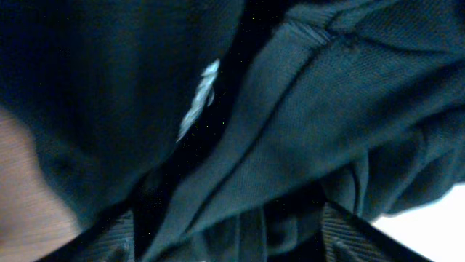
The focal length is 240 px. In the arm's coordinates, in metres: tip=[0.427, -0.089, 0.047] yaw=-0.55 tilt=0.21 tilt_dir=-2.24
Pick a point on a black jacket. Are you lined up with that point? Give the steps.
Black jacket: at (331, 123)
Spot straight below the gripper: (231, 202)
Offset right in the picture ≈ 0.039 m
Offset up in the picture ≈ 0.030 m
Picture right, in the arm's axes = (cos(yaw), sin(yaw)) = (cos(-0.55), sin(-0.55)) = (0.853, -0.523)
Picture up, in the arm's axes = (-sin(yaw), cos(yaw)) = (0.523, 0.853)
Move = offset right × picture right + offset up × picture up = 0.039 × (0.853, -0.523) + 0.030 × (0.523, 0.853) = (0.049, 0.005) m
New position = tip + move = (0.427, -0.089) + (0.049, 0.005) = (0.476, -0.084) m
Distance to move = √(0.049² + 0.005²) = 0.049 m
Lined up (within 0.02 m)? 0.049 ≥ 0.02, so no
